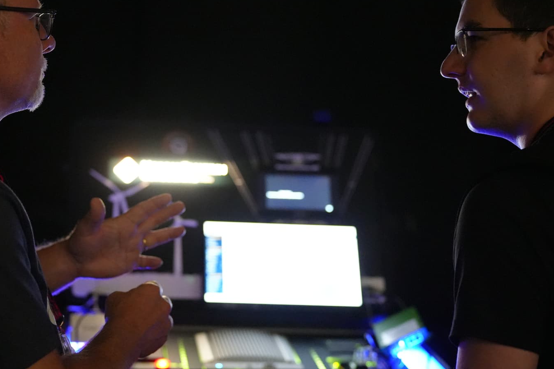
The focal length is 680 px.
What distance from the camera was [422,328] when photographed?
6.78ft

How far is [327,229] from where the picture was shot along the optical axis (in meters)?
2.34

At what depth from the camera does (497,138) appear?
250 centimetres

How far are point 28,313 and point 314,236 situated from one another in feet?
4.87

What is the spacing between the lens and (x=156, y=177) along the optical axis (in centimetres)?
239

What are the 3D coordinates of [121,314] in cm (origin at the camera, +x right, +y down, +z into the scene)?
(-27, 22, 115)

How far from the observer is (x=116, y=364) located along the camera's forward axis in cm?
106

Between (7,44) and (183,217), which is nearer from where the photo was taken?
(7,44)

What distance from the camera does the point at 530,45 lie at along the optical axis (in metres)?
1.28

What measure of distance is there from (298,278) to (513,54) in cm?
117

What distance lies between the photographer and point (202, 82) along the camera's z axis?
2694mm

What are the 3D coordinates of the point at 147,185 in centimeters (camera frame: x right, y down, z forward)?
(-45, 0, 238)

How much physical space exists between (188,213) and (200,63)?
2.18 ft

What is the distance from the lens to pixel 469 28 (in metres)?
1.37

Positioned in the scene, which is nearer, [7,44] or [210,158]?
[7,44]

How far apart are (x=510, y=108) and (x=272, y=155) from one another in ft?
4.13

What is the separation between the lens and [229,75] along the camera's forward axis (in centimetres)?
271

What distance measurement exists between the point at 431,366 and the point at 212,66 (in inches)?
55.5

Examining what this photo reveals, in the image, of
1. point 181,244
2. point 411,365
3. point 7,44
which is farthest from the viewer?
point 181,244

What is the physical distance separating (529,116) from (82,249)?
100 centimetres

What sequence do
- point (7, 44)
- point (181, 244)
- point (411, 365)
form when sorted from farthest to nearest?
point (181, 244), point (411, 365), point (7, 44)

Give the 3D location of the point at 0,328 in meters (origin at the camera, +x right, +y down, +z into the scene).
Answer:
(-0.36, 0.19, 0.88)
